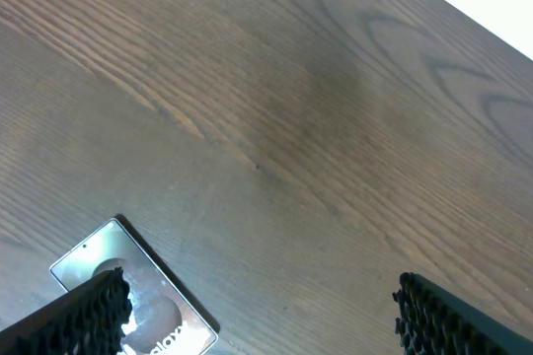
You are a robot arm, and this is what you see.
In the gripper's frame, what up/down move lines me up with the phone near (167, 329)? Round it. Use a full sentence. The up/down offset of the phone near (167, 329) from the tool axis, in the tool frame, is 20 centimeters down.
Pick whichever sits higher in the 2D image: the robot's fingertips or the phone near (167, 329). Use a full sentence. The robot's fingertips are higher in the 2D image.
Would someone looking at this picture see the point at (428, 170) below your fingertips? No.
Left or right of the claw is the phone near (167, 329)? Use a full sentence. In the photo, the phone near (167, 329) is found to the left of the gripper.
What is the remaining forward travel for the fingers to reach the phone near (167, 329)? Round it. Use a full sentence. The fingertips would come level with the phone near (167, 329) after a forward move of 15 centimeters.
